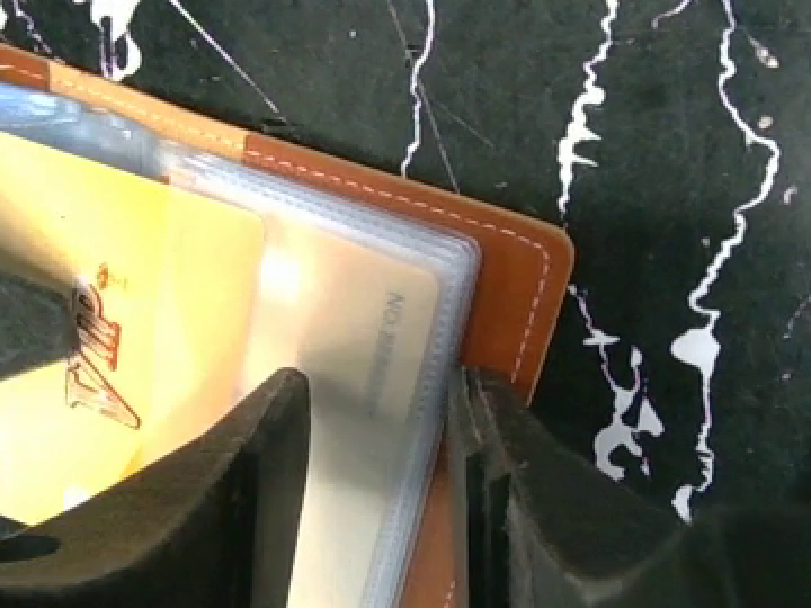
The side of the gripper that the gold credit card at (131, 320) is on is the left.
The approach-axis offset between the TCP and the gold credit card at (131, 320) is 0.5 inches.
